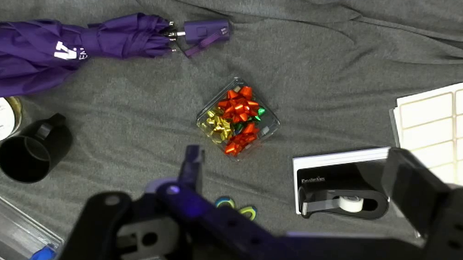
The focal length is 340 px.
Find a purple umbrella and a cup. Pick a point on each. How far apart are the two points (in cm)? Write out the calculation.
Purple umbrella: at (25, 54), depth ~ 50.4 cm
Cup: at (31, 152), depth ~ 59.7 cm
Offset across the image ~ 16.1 cm
Depth offset = 59.7 - 50.4 = 9.3 cm
Total distance = sqrt(offset across the image**2 + depth offset**2) = sqrt(16.1**2 + 9.3**2) = 18.6 cm
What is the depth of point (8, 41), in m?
0.500
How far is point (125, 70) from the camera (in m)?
0.593
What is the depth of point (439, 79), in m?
0.630
